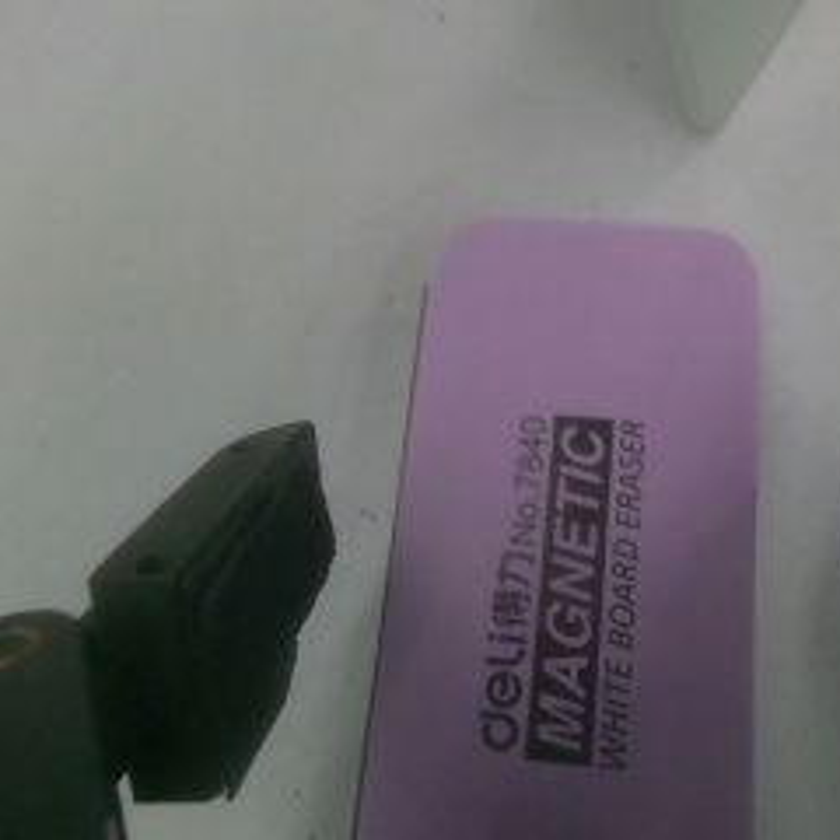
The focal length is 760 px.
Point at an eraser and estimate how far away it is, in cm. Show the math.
Location: (561, 701)
Edges: (398, 529), (755, 535)
Apparent size = √((755 - 398)² + (535 - 529)²) = 357 px
Real size ≈ 5.1 cm
Distance from the camera = focal length × real size / apparent size = 760 × 5.1 / 357 = 10.9 cm
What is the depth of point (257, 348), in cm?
15.2
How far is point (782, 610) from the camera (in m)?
0.133
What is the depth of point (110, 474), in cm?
14.7
